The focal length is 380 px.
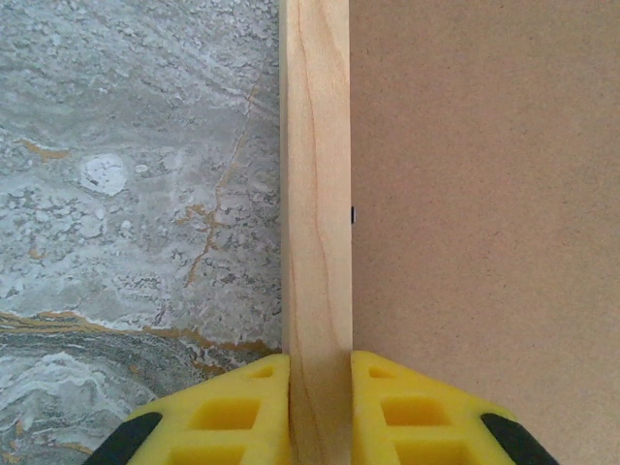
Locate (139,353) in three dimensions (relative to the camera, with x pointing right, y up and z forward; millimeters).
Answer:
(-43, -30, 94)

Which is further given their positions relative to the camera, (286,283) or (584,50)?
(584,50)

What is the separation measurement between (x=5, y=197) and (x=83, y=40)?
0.042m

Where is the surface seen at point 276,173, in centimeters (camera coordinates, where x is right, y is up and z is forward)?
(-1.0, 1.6, 10.1)

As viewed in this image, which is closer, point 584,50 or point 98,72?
point 98,72

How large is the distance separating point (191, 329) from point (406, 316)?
5.8 centimetres

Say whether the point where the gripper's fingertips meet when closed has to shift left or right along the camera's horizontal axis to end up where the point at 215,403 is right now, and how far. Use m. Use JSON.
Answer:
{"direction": "left", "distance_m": 0.020}

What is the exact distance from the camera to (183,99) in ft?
0.315

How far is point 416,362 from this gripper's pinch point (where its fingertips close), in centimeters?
3.1

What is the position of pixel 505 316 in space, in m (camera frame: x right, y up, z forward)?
(0.057, -0.025, 0.112)

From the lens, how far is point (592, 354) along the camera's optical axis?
118 millimetres

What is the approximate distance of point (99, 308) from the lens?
0.092m

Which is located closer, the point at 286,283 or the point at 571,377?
the point at 286,283

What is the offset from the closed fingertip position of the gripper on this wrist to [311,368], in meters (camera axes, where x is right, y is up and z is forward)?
(-0.002, 0.004, -0.005)

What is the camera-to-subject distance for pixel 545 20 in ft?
0.386

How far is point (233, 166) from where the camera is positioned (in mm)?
99

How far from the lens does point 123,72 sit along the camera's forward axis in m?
0.093

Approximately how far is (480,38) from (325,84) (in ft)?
0.192

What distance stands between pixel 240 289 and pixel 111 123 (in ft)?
0.170

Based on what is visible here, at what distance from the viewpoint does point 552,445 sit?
116 mm

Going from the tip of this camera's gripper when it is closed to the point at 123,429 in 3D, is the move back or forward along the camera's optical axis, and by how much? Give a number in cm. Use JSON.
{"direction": "back", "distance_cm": 3.4}

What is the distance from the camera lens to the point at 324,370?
0.088m

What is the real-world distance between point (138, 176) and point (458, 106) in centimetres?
9.1

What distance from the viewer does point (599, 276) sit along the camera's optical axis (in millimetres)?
118

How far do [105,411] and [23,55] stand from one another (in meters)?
0.087
